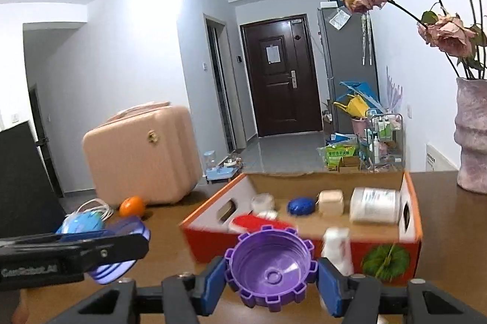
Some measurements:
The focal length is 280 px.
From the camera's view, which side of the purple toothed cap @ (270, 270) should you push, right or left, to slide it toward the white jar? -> left
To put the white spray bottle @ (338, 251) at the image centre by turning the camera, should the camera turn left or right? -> right
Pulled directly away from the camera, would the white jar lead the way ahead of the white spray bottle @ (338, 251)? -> yes
